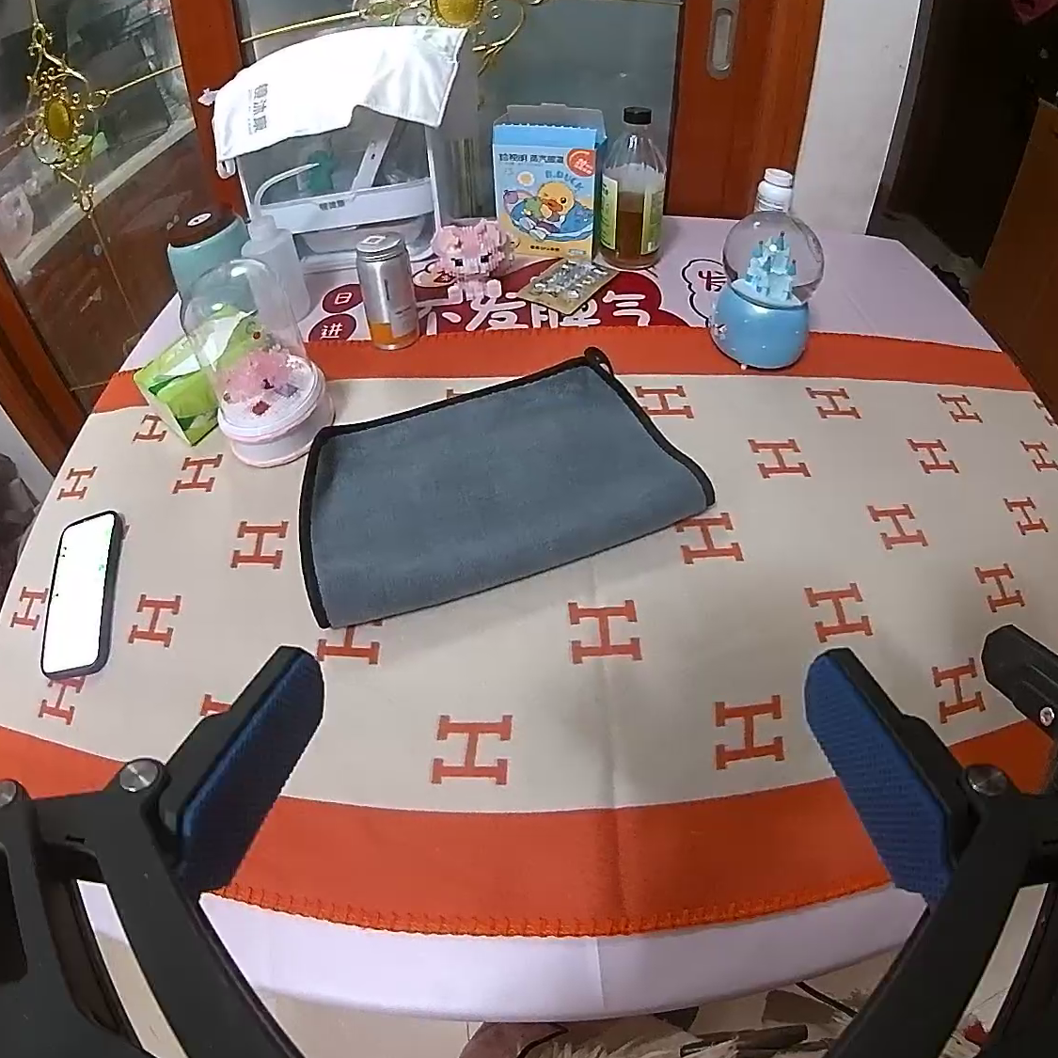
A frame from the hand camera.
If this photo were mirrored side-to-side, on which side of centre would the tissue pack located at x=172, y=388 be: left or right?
right
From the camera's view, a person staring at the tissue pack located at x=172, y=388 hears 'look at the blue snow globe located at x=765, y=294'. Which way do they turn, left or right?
right
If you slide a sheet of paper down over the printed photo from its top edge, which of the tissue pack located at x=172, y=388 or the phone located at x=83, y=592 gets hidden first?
the tissue pack
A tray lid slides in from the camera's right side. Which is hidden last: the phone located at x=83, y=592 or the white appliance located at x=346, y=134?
the phone
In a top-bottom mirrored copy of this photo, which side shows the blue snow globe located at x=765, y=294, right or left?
right
